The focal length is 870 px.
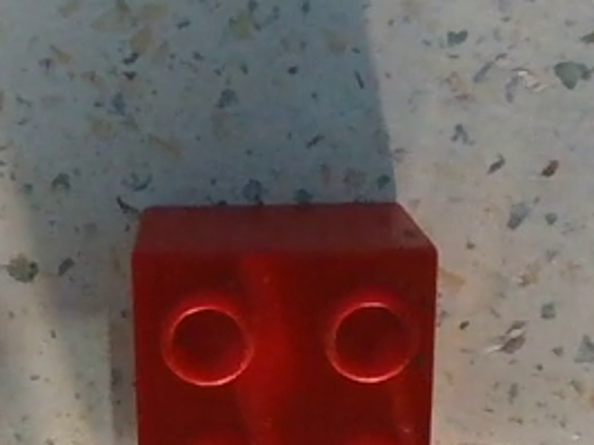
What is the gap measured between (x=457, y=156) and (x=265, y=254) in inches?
1.25

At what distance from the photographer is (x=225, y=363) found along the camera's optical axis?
8.9 cm

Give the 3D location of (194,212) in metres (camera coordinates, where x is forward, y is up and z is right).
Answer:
(0.104, 0.001, -0.012)

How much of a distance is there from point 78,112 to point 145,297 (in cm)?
2.7

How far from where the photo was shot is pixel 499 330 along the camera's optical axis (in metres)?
0.115

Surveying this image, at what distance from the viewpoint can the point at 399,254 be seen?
0.296 ft

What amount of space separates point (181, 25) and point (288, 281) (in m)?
0.033

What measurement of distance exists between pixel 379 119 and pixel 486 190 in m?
0.016

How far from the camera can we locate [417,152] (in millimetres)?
107

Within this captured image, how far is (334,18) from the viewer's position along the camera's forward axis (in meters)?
0.102

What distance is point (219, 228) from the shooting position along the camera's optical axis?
0.320ft

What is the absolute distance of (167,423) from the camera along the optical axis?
9.2 centimetres

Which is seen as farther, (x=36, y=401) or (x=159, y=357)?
(x=36, y=401)

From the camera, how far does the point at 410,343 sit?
9.0 centimetres

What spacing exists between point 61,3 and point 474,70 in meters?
0.050

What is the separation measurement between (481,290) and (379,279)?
2.7 cm

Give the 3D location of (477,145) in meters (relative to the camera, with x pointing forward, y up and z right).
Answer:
(0.108, 0.009, 0.022)

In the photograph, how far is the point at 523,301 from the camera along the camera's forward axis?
0.114 m

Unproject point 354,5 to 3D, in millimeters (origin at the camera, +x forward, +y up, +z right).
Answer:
(102, 25, 7)
